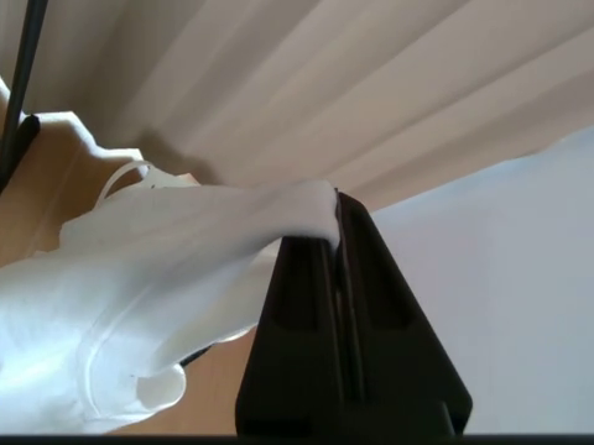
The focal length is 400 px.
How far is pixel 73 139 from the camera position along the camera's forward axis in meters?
1.224

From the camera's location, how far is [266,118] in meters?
1.032

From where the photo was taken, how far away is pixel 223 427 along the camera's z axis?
1259 millimetres

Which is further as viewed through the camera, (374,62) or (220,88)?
(220,88)

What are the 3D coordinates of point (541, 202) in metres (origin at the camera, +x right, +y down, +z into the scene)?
(0.553, -0.046, 0.913)

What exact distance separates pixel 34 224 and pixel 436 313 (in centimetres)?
108.7

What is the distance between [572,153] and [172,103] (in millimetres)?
963

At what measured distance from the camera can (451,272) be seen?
40.58 inches

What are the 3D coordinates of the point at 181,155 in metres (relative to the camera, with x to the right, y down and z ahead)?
(-0.353, -0.205, 1.233)

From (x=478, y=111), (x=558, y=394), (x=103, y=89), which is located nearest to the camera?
(x=558, y=394)

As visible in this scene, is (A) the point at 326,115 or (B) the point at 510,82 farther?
(A) the point at 326,115

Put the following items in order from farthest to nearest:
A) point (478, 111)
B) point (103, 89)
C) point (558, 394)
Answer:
point (103, 89)
point (478, 111)
point (558, 394)

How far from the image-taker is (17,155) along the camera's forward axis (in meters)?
1.090

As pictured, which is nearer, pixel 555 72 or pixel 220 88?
pixel 555 72

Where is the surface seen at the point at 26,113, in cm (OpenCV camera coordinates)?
(-76.6, -31.0, 113.7)

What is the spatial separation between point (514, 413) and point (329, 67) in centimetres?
79.9

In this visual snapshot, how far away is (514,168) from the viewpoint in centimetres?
99.6

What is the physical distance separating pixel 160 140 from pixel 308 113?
0.491 metres

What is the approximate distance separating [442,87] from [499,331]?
0.544 meters

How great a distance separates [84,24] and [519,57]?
35.01 inches

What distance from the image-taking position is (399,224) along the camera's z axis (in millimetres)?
1237

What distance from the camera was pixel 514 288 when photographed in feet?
2.925

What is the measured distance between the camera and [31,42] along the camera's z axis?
2.035ft
